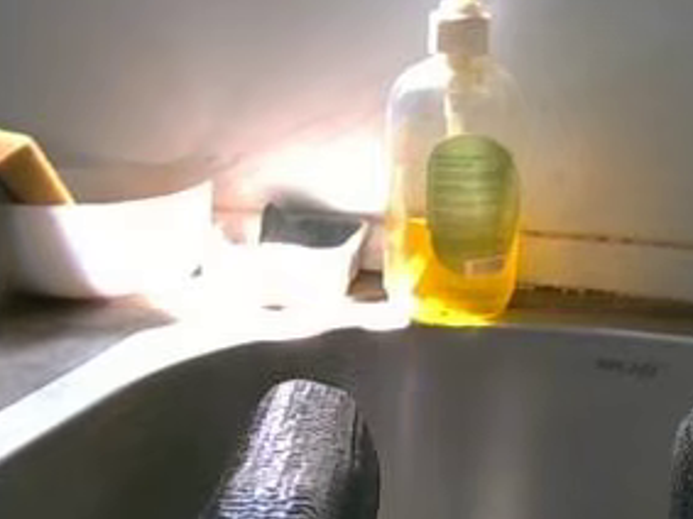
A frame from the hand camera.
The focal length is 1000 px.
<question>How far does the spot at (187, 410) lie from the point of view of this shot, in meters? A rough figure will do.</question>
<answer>0.45 meters</answer>
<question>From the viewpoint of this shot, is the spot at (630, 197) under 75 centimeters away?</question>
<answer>yes</answer>
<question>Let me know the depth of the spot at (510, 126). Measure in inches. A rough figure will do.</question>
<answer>20 inches</answer>
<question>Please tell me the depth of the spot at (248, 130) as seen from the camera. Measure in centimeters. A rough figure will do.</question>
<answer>60 centimeters</answer>
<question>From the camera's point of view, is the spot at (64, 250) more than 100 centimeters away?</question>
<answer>no</answer>
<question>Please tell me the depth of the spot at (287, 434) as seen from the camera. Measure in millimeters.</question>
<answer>88 millimeters</answer>
